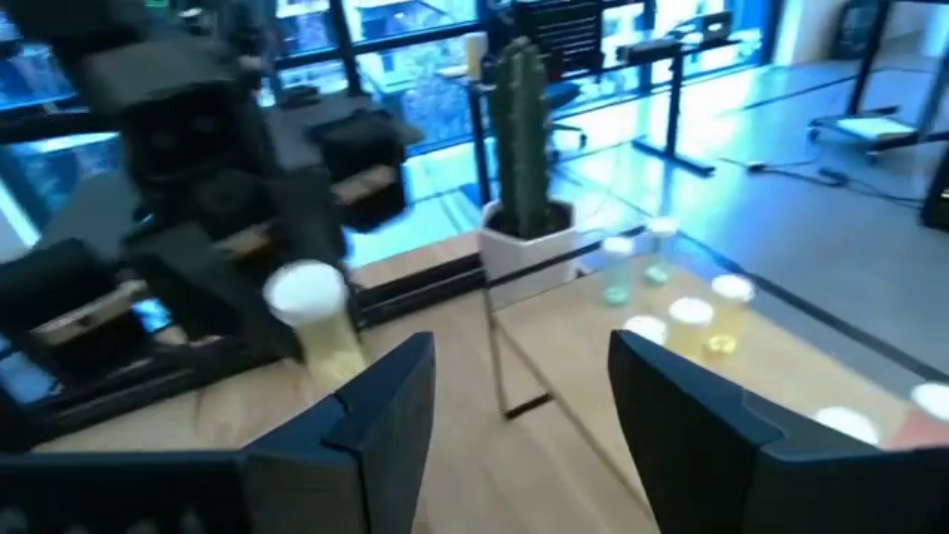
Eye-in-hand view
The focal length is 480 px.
(1) How far is it from the fingertips to the white cap at <304, 289>? Roughly is fine.
Solution: 118 mm
(2) How far is the small blue translucent bottle at <617, 246> from my fingertips? Roughly is fine.
Solution: 341 mm
